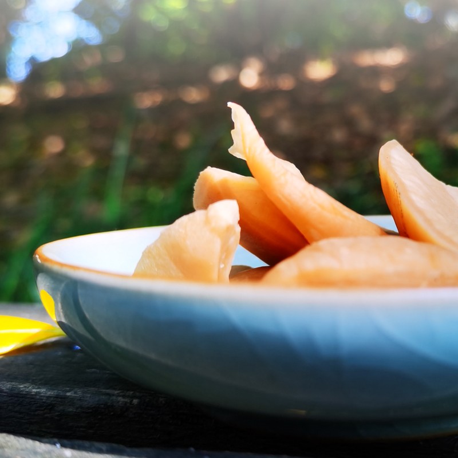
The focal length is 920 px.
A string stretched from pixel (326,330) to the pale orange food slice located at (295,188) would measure 55 mm.
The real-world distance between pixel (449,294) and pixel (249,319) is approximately 39 mm.
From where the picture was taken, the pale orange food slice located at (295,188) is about 226 mm away.
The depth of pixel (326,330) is 180 mm.
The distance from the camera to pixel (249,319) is 180 mm.
